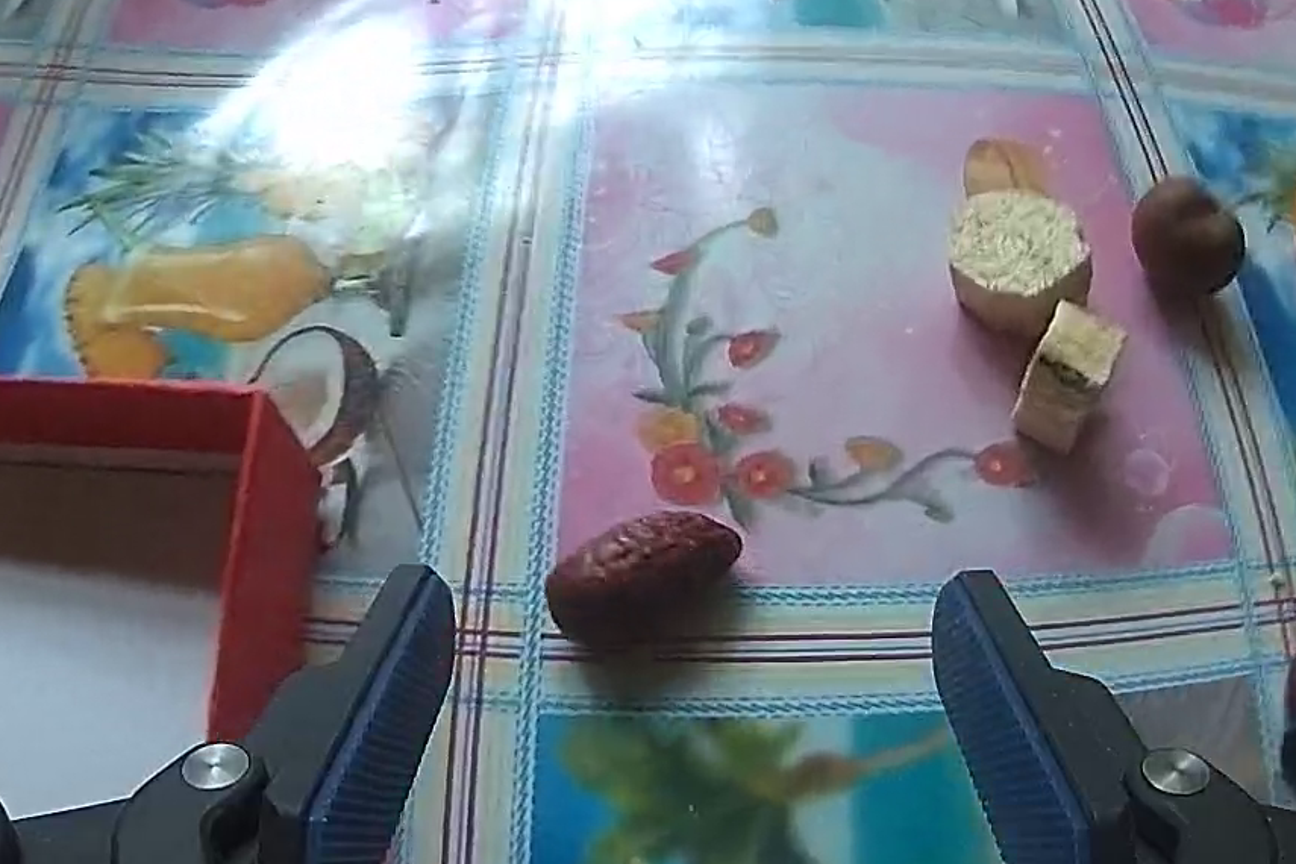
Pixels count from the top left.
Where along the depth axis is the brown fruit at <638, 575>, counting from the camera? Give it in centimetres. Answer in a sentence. The brown fruit at <638, 575> lies at roughly 14.3 centimetres from the camera.
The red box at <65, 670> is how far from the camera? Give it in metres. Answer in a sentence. The depth of the red box at <65, 670> is 0.135 metres.
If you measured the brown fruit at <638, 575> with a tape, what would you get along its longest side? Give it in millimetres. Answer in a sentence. The true length of the brown fruit at <638, 575>, not its pixel size, is 31 millimetres.
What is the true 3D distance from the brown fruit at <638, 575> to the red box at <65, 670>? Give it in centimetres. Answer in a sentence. Measured in 3D, the distance from the brown fruit at <638, 575> to the red box at <65, 670> is 10.7 centimetres.
